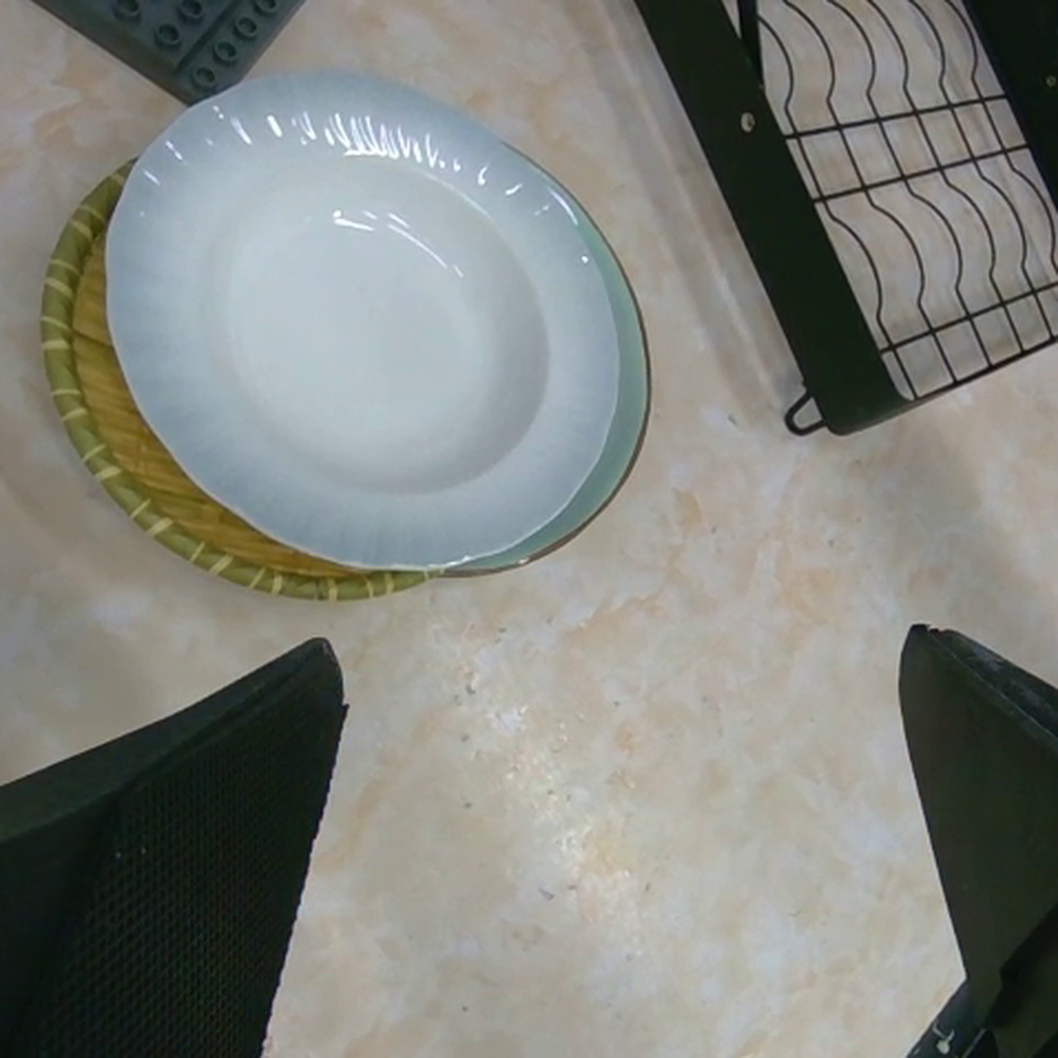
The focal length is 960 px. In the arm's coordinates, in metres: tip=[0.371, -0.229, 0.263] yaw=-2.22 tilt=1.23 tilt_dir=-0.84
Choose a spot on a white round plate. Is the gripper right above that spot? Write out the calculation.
White round plate: pixel (366, 337)
Spot straight below the gripper: (327, 762)
Error right in the image ≈ -0.009 m (measured in the arm's xy plane; from this camera angle, the point appears right of the landing spot)
Error up in the image ≈ 0.154 m
Image right, in the arm's axes = (cos(yaw), sin(yaw)) = (cos(-2.22), sin(-2.22)) = (-0.605, -0.797)
Image up, in the arm's axes = (-sin(yaw), cos(yaw)) = (0.797, -0.605)
Move = error right × image right + error up × image up = -0.009 × (-0.605, -0.797) + 0.154 × (0.797, -0.605) = (0.128, -0.086) m
New position = tip + move = (0.371, -0.229) + (0.128, -0.086) = (0.499, -0.315) m
Distance to move = √(0.128² + (-0.086)²) = 0.154 m
Lined up (within 0.02 m)? 0.154 ≥ 0.02, so no
